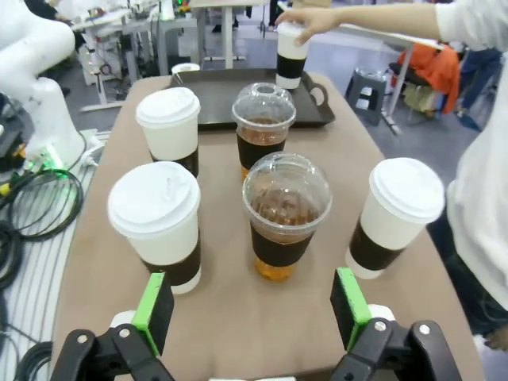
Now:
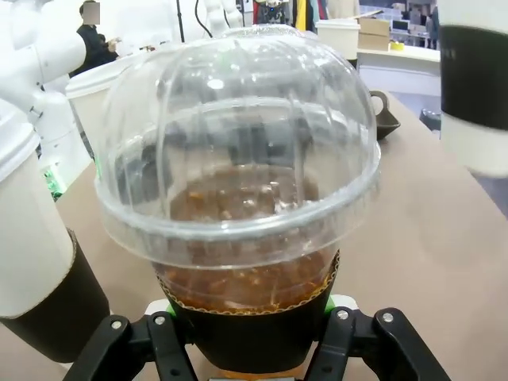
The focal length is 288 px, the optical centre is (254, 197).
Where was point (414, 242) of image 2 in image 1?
[341, 200]
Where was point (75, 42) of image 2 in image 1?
[65, 34]
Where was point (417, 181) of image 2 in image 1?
[344, 161]
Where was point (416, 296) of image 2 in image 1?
[342, 229]
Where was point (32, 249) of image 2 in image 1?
[195, 225]
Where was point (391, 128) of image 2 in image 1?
[329, 121]
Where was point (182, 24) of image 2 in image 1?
out of view
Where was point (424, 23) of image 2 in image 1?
out of view
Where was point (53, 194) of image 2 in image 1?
[51, 170]
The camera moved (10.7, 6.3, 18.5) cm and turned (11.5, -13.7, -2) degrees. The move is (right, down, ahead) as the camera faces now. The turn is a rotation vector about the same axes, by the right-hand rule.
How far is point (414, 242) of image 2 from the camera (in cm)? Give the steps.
Same point in image 1: (341, 200)
Lens distortion: too large to triangulate
Depth by eye ≈ 23.7 cm
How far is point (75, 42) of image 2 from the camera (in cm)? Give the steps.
Same point in image 1: (65, 34)
Lens distortion: too large to triangulate
Depth by eye ≈ 50.9 cm
